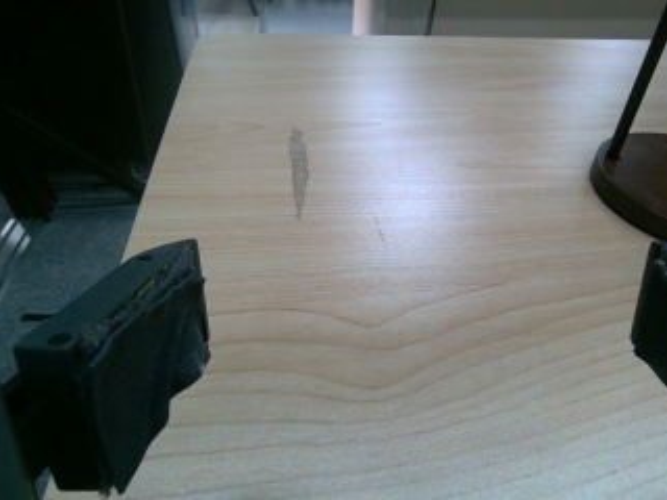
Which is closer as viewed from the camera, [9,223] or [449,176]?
[449,176]

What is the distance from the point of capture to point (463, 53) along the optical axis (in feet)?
1.334

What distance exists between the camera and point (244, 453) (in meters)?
0.128

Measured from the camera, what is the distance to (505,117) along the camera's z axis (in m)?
0.301

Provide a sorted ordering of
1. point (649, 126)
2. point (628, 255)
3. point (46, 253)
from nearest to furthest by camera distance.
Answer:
point (628, 255), point (649, 126), point (46, 253)

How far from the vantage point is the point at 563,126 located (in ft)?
0.956

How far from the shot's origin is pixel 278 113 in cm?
29.6

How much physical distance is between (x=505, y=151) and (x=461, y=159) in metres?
0.031

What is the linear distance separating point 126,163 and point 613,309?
145.0cm

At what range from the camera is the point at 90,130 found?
1.330m

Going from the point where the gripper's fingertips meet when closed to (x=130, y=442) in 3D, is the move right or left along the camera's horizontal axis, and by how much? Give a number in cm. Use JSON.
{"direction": "left", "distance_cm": 5.0}

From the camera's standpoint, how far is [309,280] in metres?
0.180

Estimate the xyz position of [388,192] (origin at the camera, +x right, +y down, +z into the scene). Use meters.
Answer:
(0.028, -0.029, 0.227)

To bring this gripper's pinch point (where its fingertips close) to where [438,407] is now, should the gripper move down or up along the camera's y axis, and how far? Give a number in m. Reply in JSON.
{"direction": "down", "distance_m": 0.041}

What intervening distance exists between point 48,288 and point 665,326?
130.2 centimetres

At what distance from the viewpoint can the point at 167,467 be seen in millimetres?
125

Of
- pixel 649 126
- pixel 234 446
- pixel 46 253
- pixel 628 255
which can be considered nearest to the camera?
pixel 234 446

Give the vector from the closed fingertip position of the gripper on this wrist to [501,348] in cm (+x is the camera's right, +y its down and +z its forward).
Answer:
(3.9, 2.7, 4.1)

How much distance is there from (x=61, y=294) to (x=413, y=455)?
3.957ft

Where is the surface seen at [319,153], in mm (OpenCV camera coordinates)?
(-7, -55, 257)

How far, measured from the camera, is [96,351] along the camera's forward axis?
63 millimetres

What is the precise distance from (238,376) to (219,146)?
15.4 centimetres

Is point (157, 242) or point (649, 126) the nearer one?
point (157, 242)

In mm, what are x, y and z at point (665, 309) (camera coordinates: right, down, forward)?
(62, 11, 78)

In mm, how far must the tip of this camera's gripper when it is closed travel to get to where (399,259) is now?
78

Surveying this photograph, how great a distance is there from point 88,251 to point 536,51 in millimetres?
1200

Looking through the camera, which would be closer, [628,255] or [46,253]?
[628,255]
